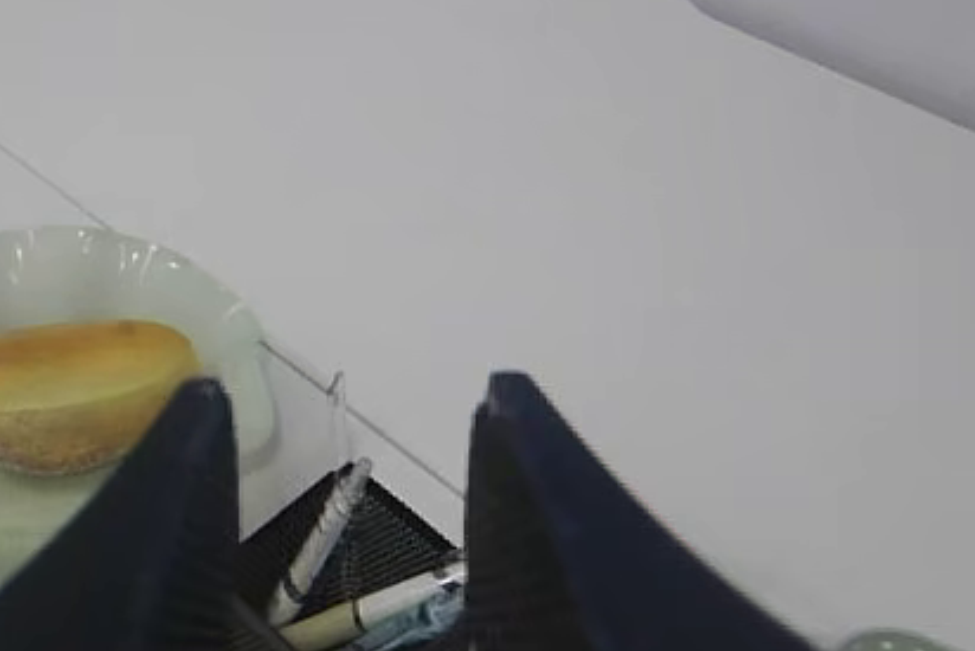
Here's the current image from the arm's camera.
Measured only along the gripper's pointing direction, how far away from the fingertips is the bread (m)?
0.34

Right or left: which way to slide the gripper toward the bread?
left

